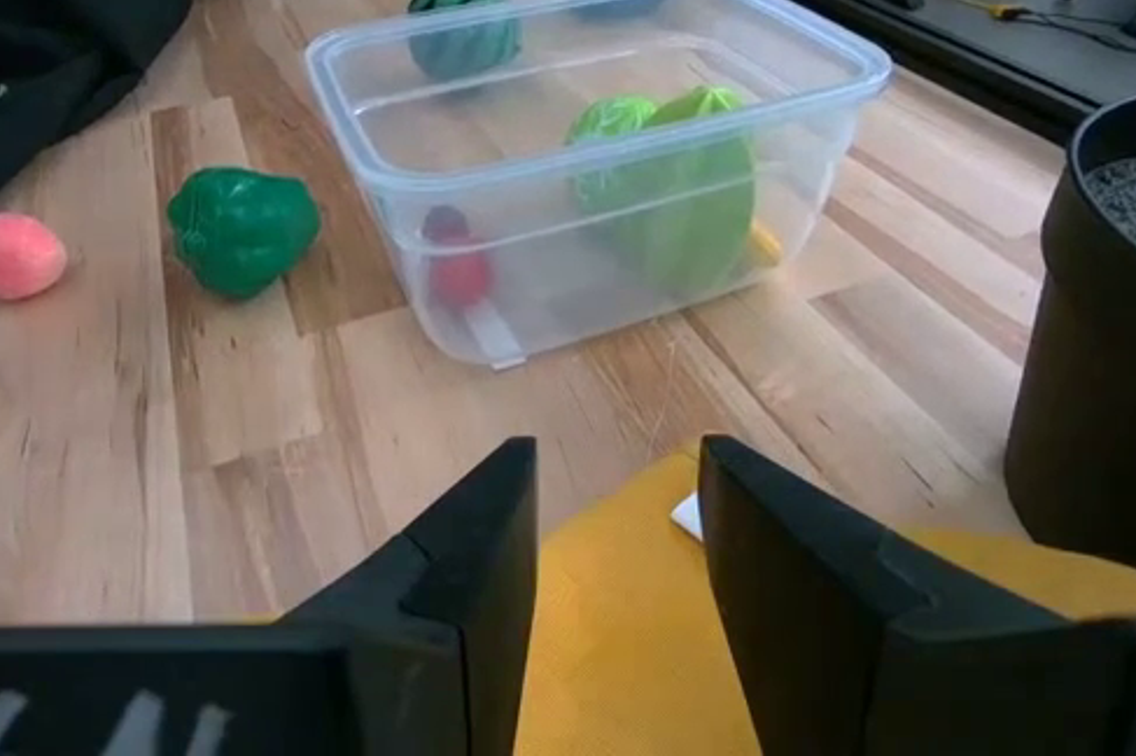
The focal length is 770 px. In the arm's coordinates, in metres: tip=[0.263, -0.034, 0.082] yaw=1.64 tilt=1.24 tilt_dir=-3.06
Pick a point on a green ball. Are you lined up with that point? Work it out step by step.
Green ball: at (477, 47)
Spot straight below the gripper: (616, 738)
Offset right in the image ≈ -0.039 m
Offset up in the image ≈ 0.228 m
Image right, in the arm's axes = (cos(yaw), sin(yaw)) = (cos(1.64), sin(1.64)) = (-0.069, 0.998)
Image up, in the arm's axes = (-sin(yaw), cos(yaw)) = (-0.998, -0.069)
Move = offset right × image right + offset up × image up = -0.039 × (-0.069, 0.998) + 0.228 × (-0.998, -0.069) = (-0.225, -0.055) m
Goal = tip + move = (0.263, -0.034) + (-0.225, -0.055) = (0.038, -0.089) m
Distance to move = √((-0.225)² + (-0.055)²) = 0.232 m
Lined up (within 0.02 m)? 0.232 ≥ 0.02, so no
